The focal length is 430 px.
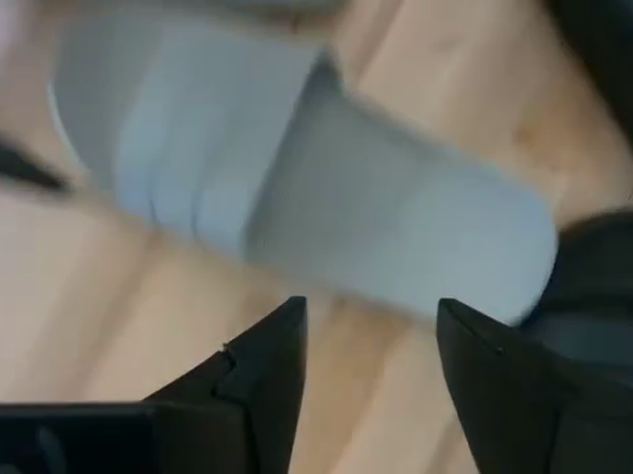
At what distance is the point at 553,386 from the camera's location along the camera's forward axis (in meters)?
0.060

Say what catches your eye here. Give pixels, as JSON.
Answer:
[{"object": "grey slide", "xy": [306, 198]}]

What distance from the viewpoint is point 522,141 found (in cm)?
20.8

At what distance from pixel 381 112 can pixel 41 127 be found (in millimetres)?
160

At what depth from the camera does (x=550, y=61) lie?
209mm

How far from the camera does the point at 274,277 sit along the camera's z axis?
204mm

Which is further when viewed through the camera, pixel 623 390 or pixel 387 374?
pixel 387 374

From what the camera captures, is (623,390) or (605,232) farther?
(605,232)

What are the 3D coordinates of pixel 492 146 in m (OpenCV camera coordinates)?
(0.087, -0.045, 0.207)

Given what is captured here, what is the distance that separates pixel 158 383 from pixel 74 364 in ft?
0.131

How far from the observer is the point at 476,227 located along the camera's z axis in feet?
0.627

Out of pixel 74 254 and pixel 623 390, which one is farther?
pixel 74 254

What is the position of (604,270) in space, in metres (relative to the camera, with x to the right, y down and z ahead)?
(0.131, 0.015, 0.187)

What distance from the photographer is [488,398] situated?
0.075 m

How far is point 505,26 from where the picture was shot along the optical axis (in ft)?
0.685

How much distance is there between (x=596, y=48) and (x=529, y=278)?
110 millimetres

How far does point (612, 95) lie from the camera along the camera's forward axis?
0.195m

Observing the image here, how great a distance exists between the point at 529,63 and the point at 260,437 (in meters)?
0.219
